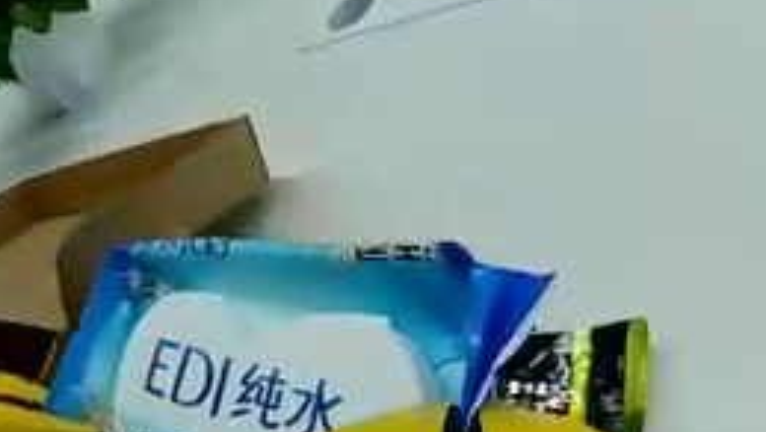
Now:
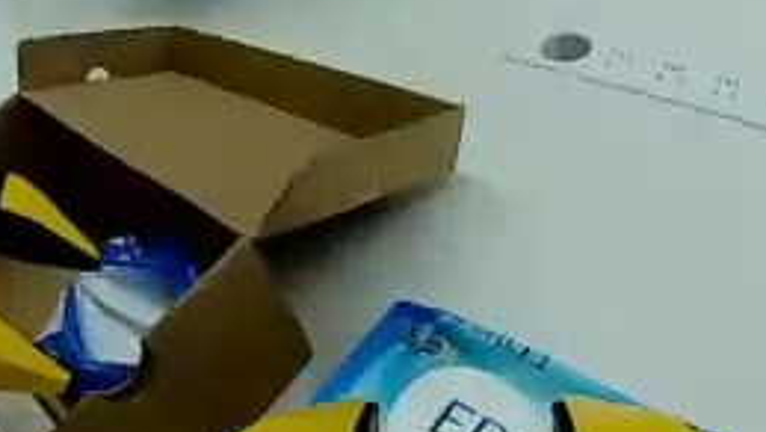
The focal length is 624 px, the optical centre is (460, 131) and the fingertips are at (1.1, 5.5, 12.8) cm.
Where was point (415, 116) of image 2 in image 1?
[190, 151]
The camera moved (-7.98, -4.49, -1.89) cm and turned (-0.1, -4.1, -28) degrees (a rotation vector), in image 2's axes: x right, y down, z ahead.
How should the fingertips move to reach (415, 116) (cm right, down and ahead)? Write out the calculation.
Match in image 1: (190, 151)
Lens distortion: too large to triangulate
Estimated depth: about 37.7 cm
Right of the camera = (x - centre x) * depth / focal length = (415 - 460) * 37.7 / 624 = -2.7 cm
Down from the camera = (y - centre y) * depth / focal length = (116 - 131) * 37.7 / 624 = -0.9 cm
From the fingertips = (right, down, depth) - fingertips = (-2.7, -0.9, 37.7) - (1.1, 5.5, 12.8) = (-3.8, -6.4, 24.9) cm
Is that point where the fingertips would close? no
